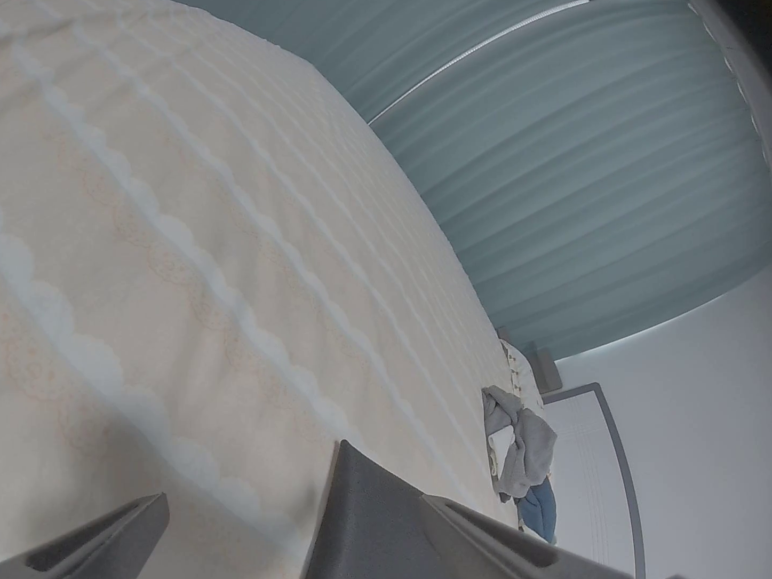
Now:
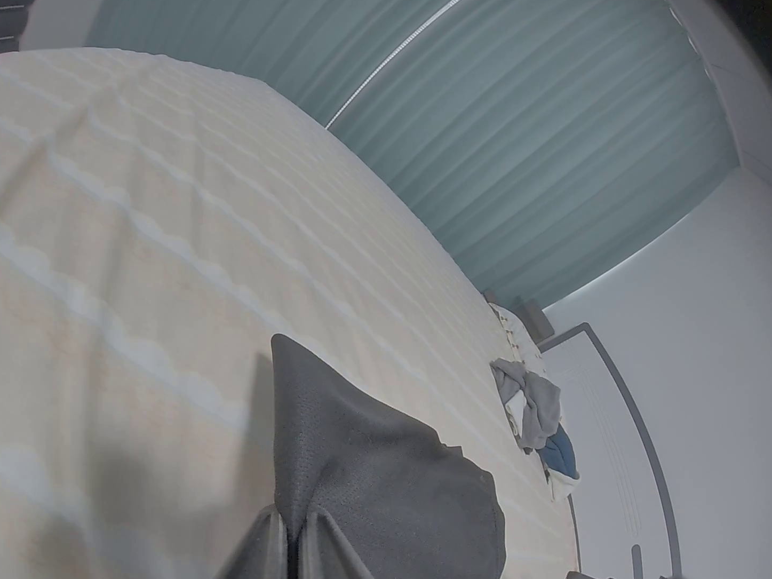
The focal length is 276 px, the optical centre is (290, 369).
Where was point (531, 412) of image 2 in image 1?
[517, 453]
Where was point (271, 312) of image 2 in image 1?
[136, 182]
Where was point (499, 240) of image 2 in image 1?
[523, 278]
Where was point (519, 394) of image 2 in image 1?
[508, 430]
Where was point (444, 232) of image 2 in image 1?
[469, 257]
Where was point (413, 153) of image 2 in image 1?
[451, 168]
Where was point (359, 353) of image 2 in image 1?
[258, 269]
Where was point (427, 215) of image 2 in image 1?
[454, 236]
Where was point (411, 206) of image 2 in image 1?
[439, 223]
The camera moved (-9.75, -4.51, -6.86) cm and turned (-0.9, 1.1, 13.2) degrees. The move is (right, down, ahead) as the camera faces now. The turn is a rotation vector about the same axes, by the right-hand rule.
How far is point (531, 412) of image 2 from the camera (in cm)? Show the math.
Same point in image 1: (517, 453)
Lens distortion: too large to triangulate
Depth ≈ 47.7 cm
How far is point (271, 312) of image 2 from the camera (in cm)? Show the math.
Same point in image 1: (136, 182)
Lens distortion: too large to triangulate
Depth ≈ 18.9 cm
